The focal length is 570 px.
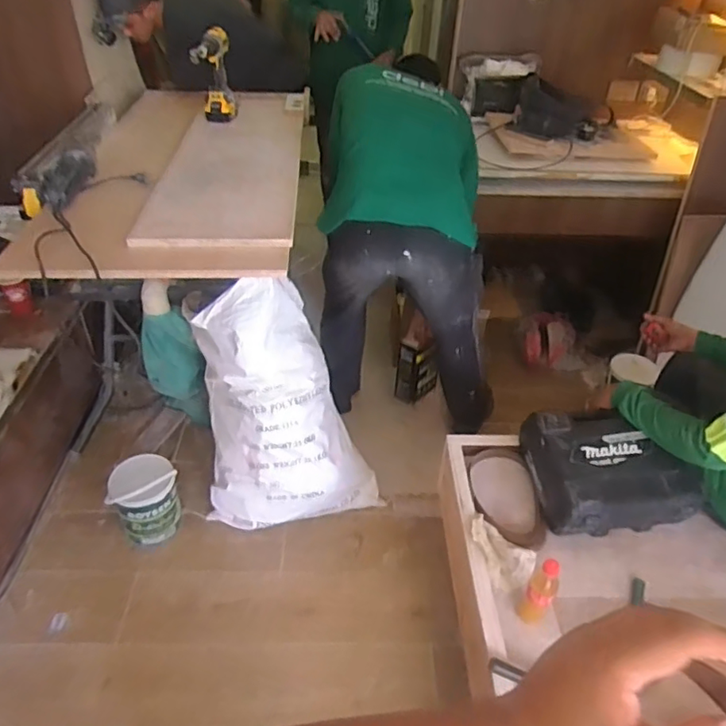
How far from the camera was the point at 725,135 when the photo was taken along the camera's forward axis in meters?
1.724

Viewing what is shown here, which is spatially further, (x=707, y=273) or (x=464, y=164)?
(x=707, y=273)

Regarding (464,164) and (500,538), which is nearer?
(500,538)

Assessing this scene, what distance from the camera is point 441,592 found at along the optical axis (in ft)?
4.977

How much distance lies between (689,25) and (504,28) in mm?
616

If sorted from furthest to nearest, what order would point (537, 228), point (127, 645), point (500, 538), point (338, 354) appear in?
point (537, 228) → point (338, 354) → point (127, 645) → point (500, 538)

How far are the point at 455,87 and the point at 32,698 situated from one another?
7.370 feet

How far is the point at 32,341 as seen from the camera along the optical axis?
6.176 feet

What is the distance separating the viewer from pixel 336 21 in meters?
2.251

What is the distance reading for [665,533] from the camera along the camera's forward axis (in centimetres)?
129.8

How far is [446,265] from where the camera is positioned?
1382 mm

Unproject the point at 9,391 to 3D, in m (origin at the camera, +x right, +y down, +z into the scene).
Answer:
(-0.946, 0.076, 1.516)

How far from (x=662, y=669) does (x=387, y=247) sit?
1.120 metres

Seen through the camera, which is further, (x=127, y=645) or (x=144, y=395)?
(x=144, y=395)

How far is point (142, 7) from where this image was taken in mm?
1900

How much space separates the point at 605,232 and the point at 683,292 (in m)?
0.323

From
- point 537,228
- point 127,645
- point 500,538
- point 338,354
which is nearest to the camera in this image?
point 500,538

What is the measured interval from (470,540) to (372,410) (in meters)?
0.863

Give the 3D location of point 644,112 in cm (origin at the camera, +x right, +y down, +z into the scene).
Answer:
(107.8, -96.0, 216.8)

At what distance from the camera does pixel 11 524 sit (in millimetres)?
1557

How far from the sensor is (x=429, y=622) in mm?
1471

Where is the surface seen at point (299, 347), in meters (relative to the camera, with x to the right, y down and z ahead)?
(-0.165, -0.040, 1.479)

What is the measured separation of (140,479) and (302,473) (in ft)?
1.449
